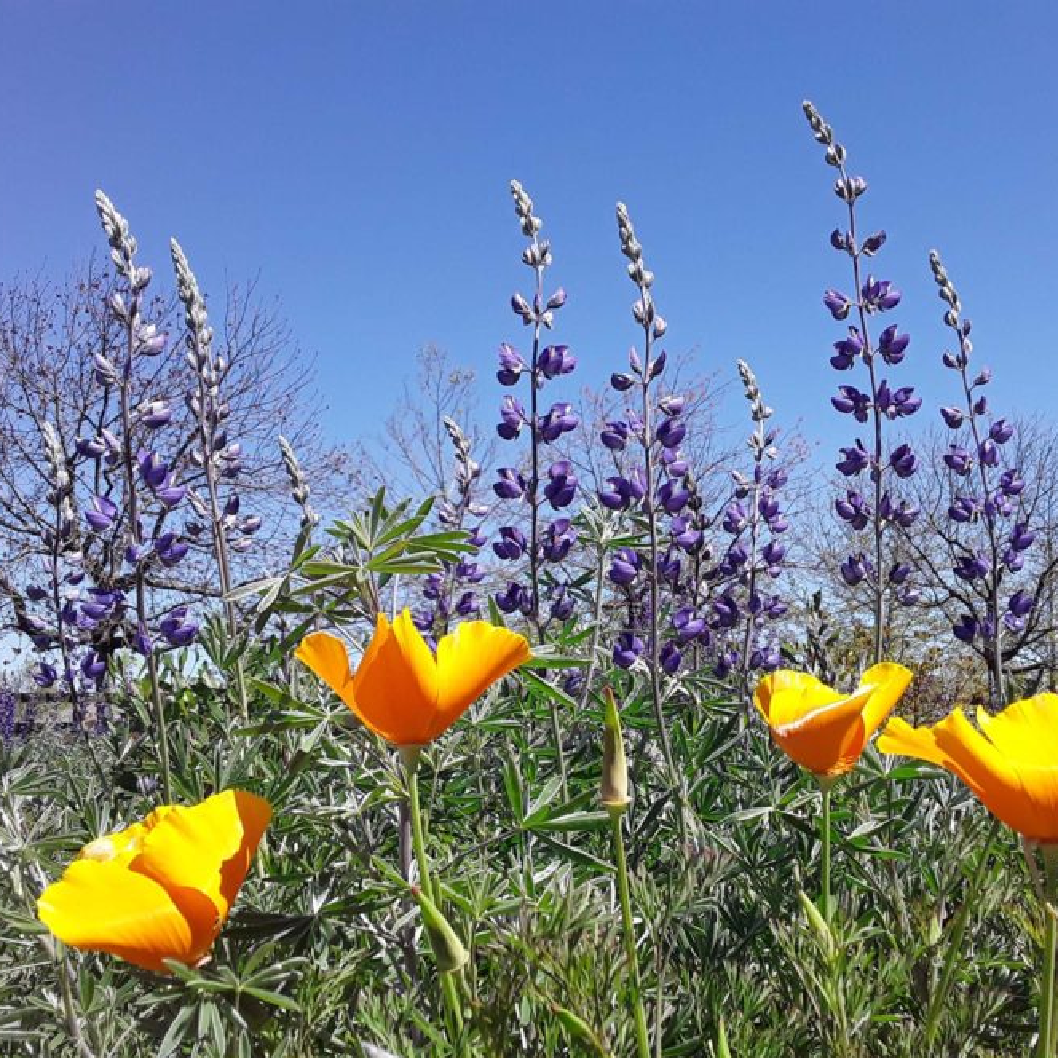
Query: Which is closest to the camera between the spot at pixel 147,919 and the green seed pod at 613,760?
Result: spot at pixel 147,919
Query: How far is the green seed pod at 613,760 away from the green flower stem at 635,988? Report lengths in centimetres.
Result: 5.0
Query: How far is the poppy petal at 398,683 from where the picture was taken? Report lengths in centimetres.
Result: 25.2
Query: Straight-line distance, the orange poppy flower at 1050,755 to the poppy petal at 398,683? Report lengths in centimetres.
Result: 13.4
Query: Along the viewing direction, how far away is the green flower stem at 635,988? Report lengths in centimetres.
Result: 25.8
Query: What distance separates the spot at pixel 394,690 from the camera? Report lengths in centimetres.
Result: 25.3
